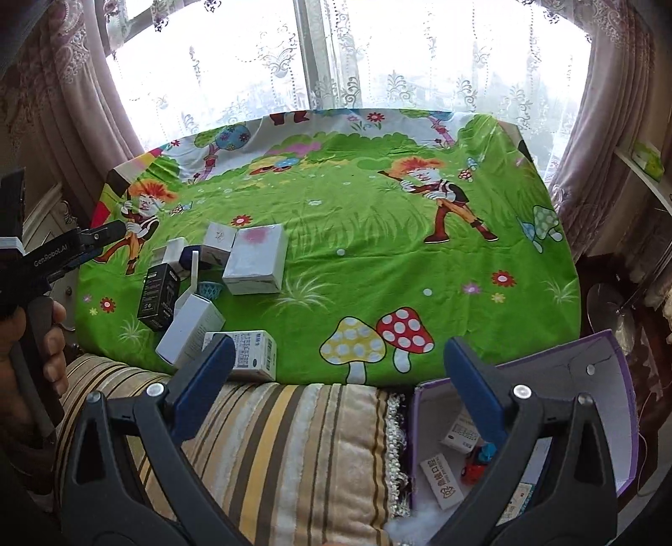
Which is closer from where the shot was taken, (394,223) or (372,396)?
(372,396)

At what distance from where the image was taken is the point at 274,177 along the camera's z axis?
1.625ft

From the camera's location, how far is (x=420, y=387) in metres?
0.21

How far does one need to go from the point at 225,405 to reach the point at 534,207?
0.46m

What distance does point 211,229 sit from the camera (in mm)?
310

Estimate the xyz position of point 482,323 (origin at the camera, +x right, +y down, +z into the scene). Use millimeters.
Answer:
(155, 68, 246)

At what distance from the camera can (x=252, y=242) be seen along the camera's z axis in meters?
0.32

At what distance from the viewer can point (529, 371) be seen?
0.21 metres

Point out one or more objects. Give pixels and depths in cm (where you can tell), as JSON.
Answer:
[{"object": "green cloth", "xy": [378, 269], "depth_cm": 31.2}, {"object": "purple box", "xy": [605, 370]}]

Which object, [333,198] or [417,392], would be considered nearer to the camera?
[417,392]

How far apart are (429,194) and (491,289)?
0.20 metres

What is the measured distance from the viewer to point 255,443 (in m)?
0.14

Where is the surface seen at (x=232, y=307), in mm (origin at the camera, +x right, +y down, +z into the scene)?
(-131, 57, 294)

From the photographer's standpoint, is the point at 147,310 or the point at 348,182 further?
the point at 348,182

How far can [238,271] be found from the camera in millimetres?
284

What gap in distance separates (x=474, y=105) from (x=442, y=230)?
0.54m

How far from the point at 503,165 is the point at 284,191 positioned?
0.40 metres

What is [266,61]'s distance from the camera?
1.803 ft
